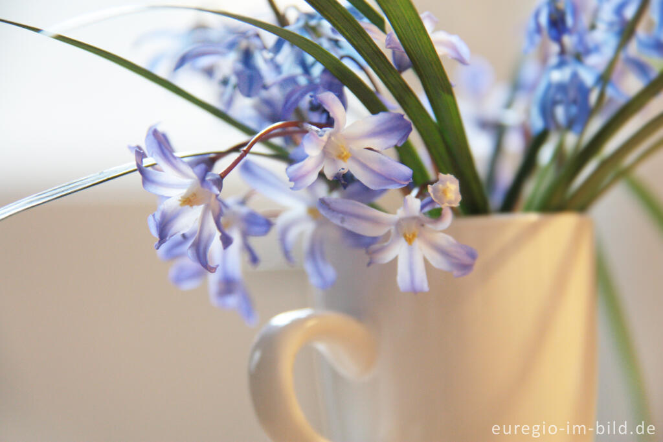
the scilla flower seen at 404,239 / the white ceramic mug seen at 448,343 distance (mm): 41
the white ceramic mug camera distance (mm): 217
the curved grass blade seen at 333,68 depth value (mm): 193
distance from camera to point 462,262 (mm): 191
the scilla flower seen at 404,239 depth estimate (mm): 192
